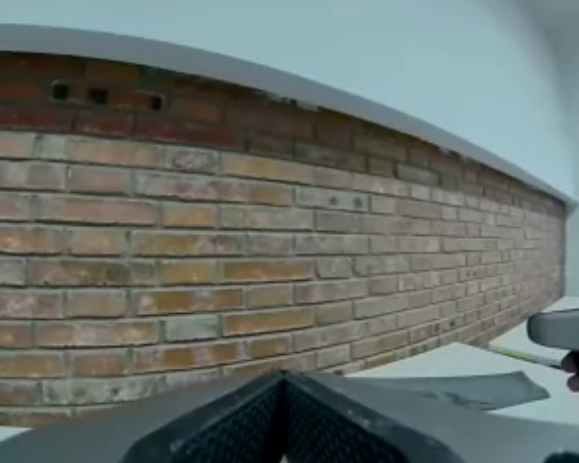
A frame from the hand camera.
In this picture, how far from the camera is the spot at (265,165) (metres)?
Approximately 0.669m.
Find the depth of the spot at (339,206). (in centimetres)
Approximately 76.9cm.
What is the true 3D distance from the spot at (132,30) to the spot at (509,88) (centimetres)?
Approximately 156.5cm.
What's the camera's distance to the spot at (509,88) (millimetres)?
Approximately 1157mm.
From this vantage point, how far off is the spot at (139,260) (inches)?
Approximately 20.8in.
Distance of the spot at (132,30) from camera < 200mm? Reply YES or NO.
NO.
